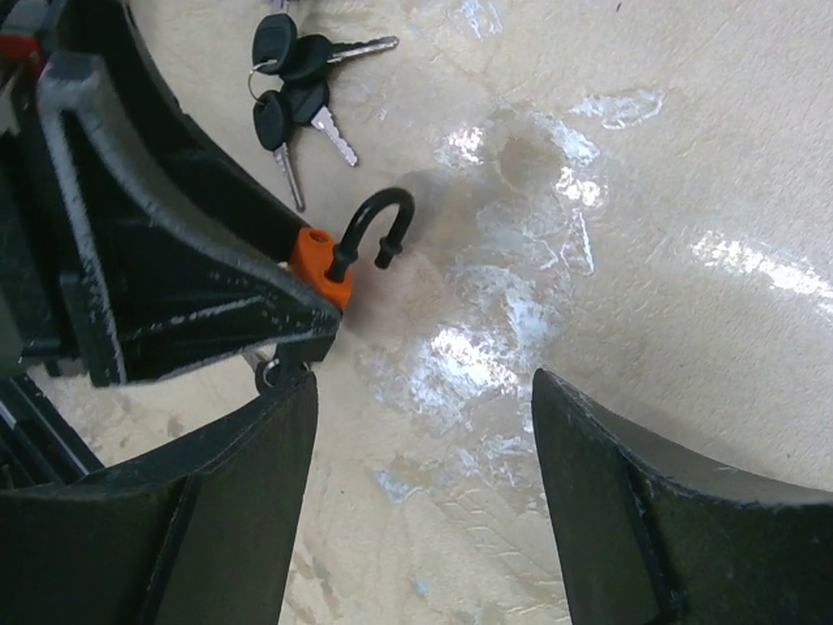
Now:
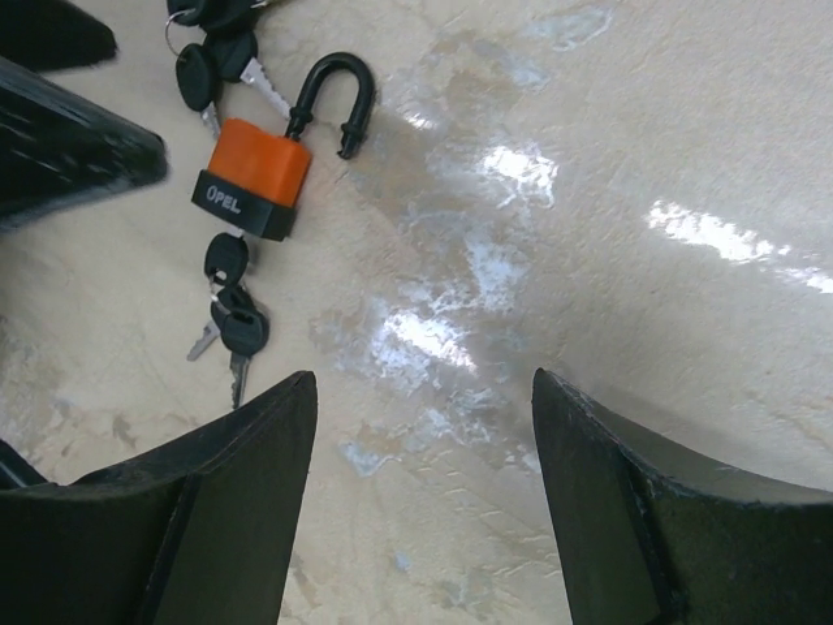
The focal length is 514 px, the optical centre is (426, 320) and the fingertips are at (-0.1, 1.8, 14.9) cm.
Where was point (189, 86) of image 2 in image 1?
[264, 128]
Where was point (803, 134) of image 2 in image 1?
out of view
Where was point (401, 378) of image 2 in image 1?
[436, 416]
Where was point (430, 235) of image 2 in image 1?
[474, 286]
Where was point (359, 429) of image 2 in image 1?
[393, 458]
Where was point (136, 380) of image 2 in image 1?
[192, 388]
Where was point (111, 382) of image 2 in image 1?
[170, 387]
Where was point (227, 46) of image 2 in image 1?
[301, 93]
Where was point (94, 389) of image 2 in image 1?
[154, 391]
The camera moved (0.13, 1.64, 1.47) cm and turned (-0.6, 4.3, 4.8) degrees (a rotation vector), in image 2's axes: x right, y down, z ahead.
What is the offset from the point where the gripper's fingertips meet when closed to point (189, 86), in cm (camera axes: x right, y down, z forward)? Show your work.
Match in image 1: (264, 128)
Lens distortion: small
With the camera's turn undone = (264, 128) rotated by (0.6, -4.3, -4.8) degrees = (203, 133)
Disparity in y = 133 - 86 = 47 px
Pixels from centre = 133 - 320 = -187 px
Depth = (focal length · move down - pixels from centre · move ahead) / disparity = (514 · 1.64 - (-187) · 1.47) / 47 = (842.96 - (-274.89)) / 47 = 1117.85 / 47 = 23.8 cm
Right of the camera ≈ -11.2 cm
Down from the camera ≈ -11.0 cm
Offset = (right, down, depth) - fingertips = (-11.2, -11.0, 23.8) - (-0.1, 1.8, 14.9) = (-11.1, -12.8, 8.9) cm
Between the fingers? no
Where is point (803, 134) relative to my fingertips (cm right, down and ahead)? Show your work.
Match in image 1: out of view, so can't triangulate
Estimated depth ≈ 15.1 cm
Right of the camera ≈ 11.3 cm
Down from the camera ≈ -5.5 cm
Offset = (right, down, depth) - fingertips = (11.3, -5.5, 15.1) - (-0.1, 1.8, 14.9) = (11.4, -7.3, 0.2) cm
Between the fingers? no
